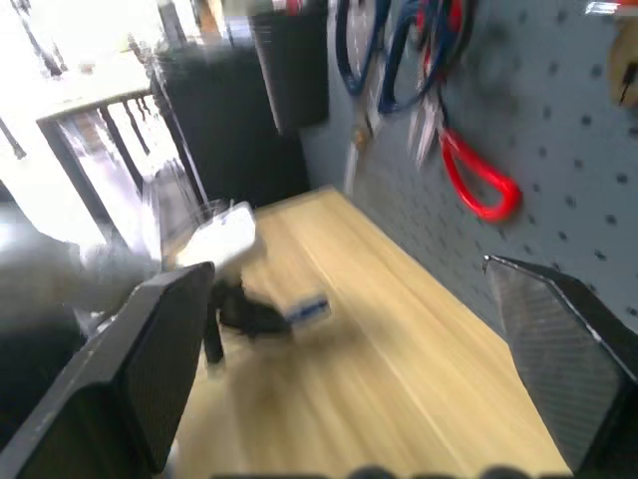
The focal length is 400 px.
Prompt: Is the spot at pixel column 495, row 356 less than 6.8 in away from where the picture was taken? Answer yes or no.
Response: No.

Prompt: Tell me if the spot at pixel column 301, row 305 is nearer to the camera than 10 in. Answer yes or no.
Response: No.

Prompt: Estimate the distance that separates the spot at pixel column 569, row 327 and the spot at pixel column 132, row 308.
Response: 3.2 in.

